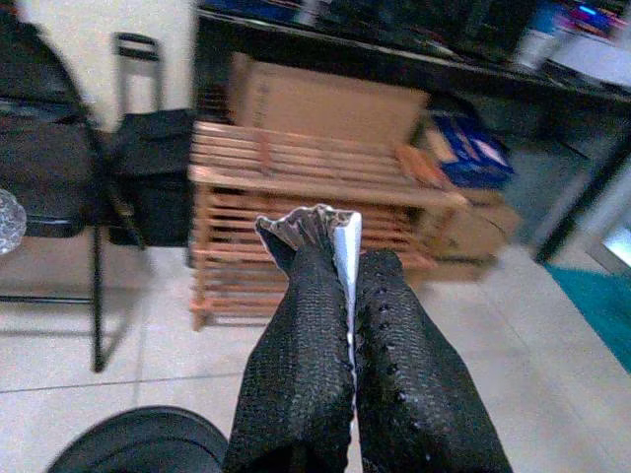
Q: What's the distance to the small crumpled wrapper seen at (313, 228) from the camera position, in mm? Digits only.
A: 97
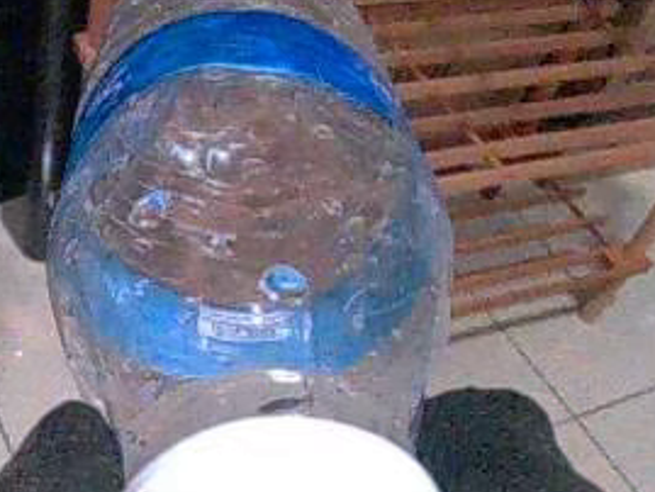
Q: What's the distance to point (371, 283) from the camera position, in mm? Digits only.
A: 97
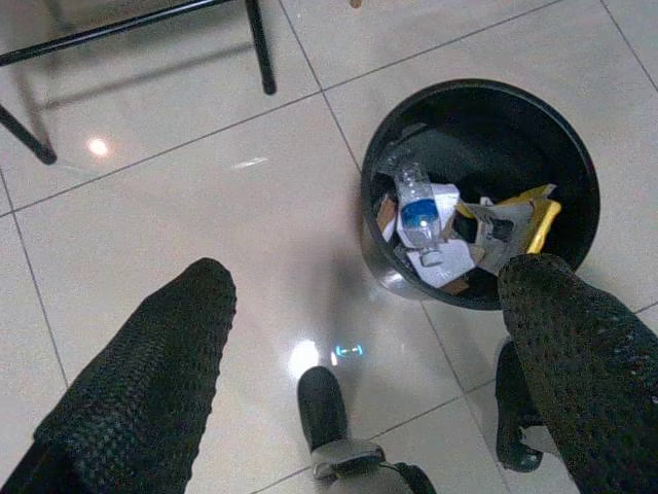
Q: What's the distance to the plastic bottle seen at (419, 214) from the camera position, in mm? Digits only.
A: 577
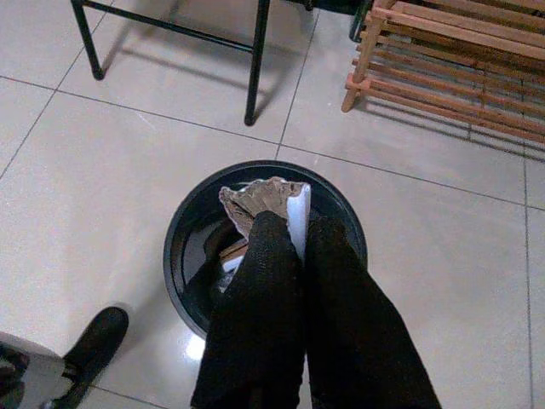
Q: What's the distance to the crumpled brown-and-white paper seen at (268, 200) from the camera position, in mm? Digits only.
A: 101
